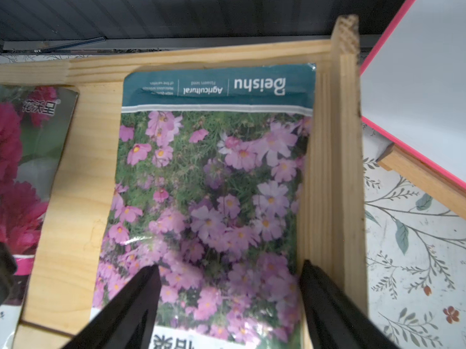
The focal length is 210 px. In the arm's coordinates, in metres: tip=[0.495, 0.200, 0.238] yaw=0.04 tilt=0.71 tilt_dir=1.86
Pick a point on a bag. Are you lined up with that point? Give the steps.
Bag: at (215, 128)
Spot straight below the gripper: (236, 274)
Gap right in the image ≈ -0.011 m
Gap up in the image ≈ 0.068 m
Image right, in the arm's axes = (cos(yaw), sin(yaw)) = (cos(0.04), sin(0.04)) = (0.999, 0.040)
Image up, in the arm's axes = (-sin(yaw), cos(yaw)) = (-0.040, 0.999)
Move = gap right * image right + gap up * image up = -0.011 * (0.999, 0.040) + 0.068 * (-0.040, 0.999) = (-0.014, 0.067) m
Target = tip + move = (0.495, 0.200) + (-0.014, 0.067) = (0.481, 0.267) m
Length of the move = sqrt((-0.014)^2 + 0.067^2) = 0.068 m
Lined up (within 0.02 m)? 0.068 >= 0.02, so no
